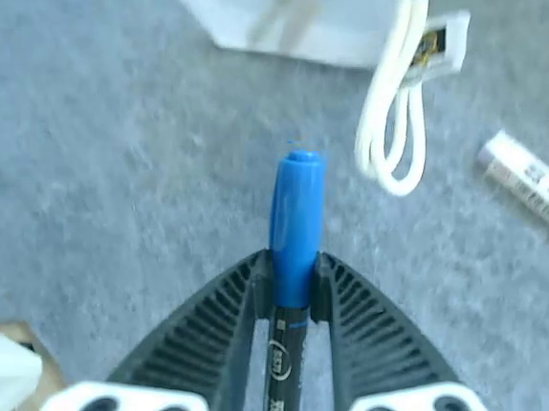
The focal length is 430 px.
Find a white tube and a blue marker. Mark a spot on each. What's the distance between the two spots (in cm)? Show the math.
White tube: pixel (534, 182), depth: about 22.7 cm
Blue marker: pixel (294, 220), depth: about 12.0 cm
Difference in the image plane: about 12.0 cm
Depth difference = 22.7 - 12.0 = 10.7 cm
Total distance = sqrt(difference in the image plane^2 + depth difference^2) = sqrt(12.0^2 + 10.7^2) = 16.1 cm
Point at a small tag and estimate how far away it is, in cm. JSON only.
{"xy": [442, 41], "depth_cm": 16.4}
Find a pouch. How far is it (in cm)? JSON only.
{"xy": [276, 1], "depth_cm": 23.1}
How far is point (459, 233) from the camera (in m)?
0.23
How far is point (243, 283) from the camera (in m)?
0.11
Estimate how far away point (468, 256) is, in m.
0.22
